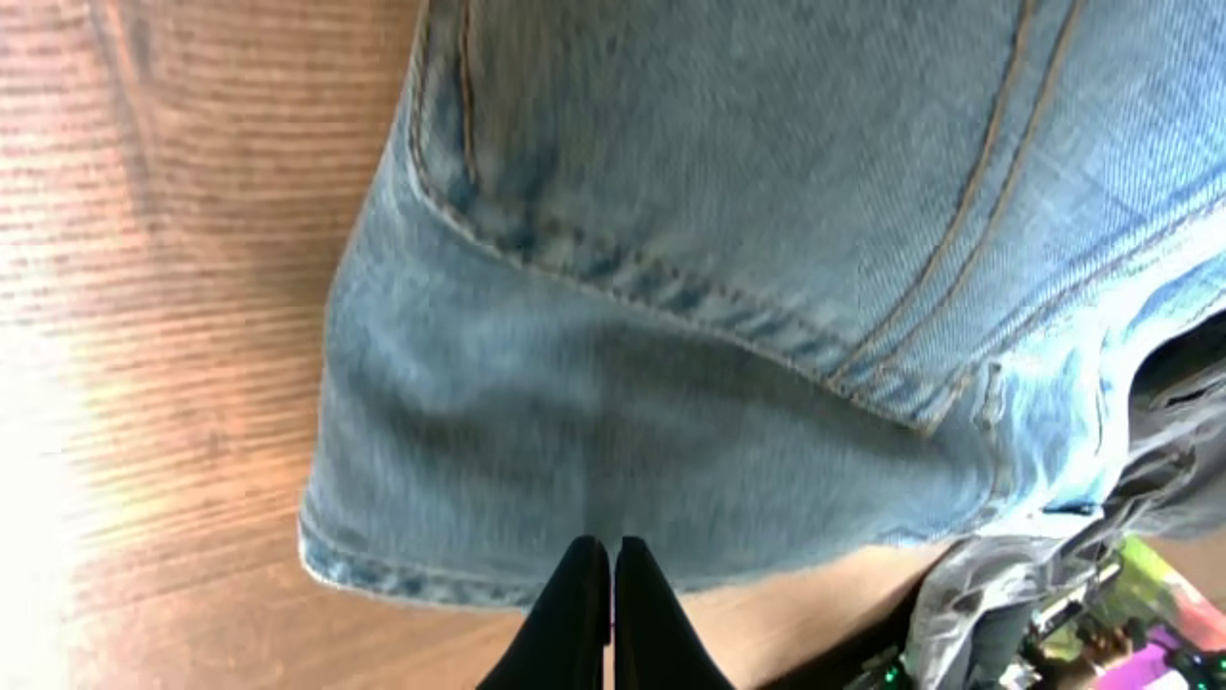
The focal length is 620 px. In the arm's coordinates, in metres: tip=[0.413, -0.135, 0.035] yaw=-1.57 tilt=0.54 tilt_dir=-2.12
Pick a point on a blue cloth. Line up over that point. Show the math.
Blue cloth: at (786, 252)
Going straight down, the gripper lands at: (533, 428)
Gap right in the image ≈ 0.050 m
Gap up in the image ≈ 0.027 m
Image right, in the arm's axes = (cos(yaw), sin(yaw)) = (cos(-1.57), sin(-1.57)) = (0.001, -1.000)
Image up, in the arm's axes = (-sin(yaw), cos(yaw)) = (1.000, 0.001)
Move = gap right * image right + gap up * image up = 0.050 * (0.001, -1.000) + 0.027 * (1.000, 0.001) = (0.027, -0.050) m
Goal = tip + move = (0.413, -0.135) + (0.027, -0.050) = (0.440, -0.185) m
Distance to move = sqrt(0.027^2 + (-0.050)^2) = 0.057 m
Lined up already (within 0.02 m)? 0.057 >= 0.02, so no
